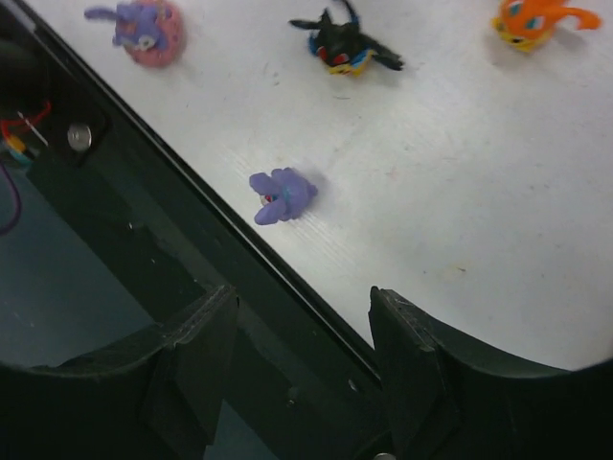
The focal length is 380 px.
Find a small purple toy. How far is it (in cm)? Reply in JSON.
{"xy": [285, 194], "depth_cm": 29.4}
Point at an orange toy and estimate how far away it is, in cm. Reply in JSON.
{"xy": [527, 23], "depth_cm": 23.9}
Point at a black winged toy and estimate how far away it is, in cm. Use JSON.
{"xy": [346, 50], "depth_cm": 27.2}
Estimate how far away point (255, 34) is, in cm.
34.4
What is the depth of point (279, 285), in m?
0.360
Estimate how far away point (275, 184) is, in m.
0.295
